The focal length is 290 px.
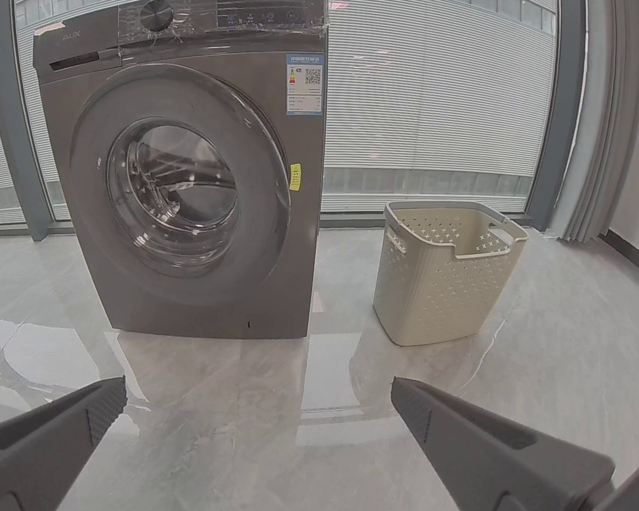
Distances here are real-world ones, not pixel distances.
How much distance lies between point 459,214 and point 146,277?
37.17 inches

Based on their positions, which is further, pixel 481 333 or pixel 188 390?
pixel 481 333

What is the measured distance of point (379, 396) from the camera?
0.689 m

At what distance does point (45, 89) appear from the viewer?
34.8 cm

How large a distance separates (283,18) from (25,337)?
113.9 centimetres

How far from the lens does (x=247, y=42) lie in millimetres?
402

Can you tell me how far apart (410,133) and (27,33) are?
1.945 meters

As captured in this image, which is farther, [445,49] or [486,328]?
[445,49]

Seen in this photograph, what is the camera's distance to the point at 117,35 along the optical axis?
336 mm

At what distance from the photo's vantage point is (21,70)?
2.389 feet

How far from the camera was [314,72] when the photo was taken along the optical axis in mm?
458

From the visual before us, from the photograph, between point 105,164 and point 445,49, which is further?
point 445,49

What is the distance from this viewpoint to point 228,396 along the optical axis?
0.634 m

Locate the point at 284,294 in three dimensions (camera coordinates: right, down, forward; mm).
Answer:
(-84, 96, 707)

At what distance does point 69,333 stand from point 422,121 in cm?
168.9

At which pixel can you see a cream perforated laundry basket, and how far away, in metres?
[443, 267], 0.678 metres

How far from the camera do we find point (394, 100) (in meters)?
1.222

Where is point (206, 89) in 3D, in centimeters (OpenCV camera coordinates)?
(-18.4, -28.8, 42.0)
